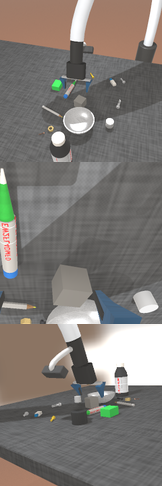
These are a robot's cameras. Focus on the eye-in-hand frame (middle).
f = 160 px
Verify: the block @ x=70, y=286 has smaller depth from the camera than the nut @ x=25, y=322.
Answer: Yes
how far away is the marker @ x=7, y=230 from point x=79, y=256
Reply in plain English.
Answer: They're about 8.0 centimetres apart.
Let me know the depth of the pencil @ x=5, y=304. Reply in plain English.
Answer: The pencil @ x=5, y=304 sits about 20.2 centimetres away.
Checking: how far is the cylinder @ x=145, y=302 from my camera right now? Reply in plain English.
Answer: About 23.2 centimetres.
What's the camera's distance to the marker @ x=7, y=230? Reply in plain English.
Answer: Approximately 11.9 centimetres.
